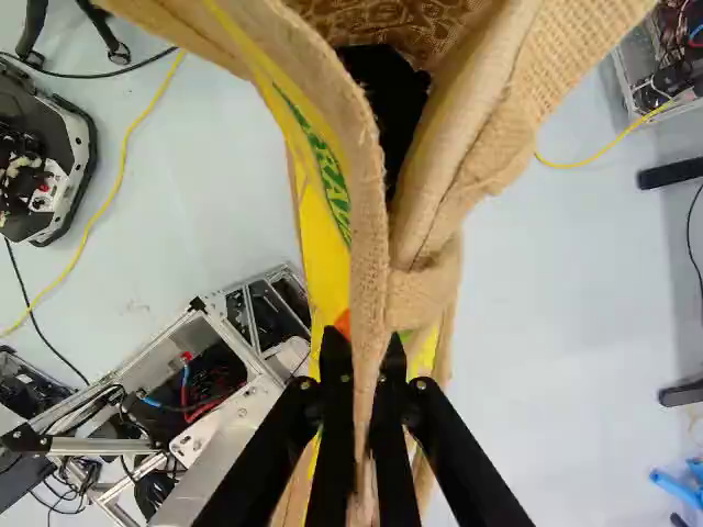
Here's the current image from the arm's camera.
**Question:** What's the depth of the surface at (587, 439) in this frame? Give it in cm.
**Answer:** 108.2 cm

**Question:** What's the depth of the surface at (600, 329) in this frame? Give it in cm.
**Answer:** 100.1 cm

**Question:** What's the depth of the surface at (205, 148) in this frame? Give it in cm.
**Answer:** 95.4 cm

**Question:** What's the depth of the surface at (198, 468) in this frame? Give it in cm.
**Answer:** 39.3 cm

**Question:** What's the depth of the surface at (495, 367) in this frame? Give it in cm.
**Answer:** 104.8 cm

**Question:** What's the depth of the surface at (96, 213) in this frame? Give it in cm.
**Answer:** 101.2 cm

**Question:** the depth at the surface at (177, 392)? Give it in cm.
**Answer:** 56.8 cm

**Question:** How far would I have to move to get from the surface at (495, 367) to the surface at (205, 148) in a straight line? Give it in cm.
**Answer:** 138.8 cm

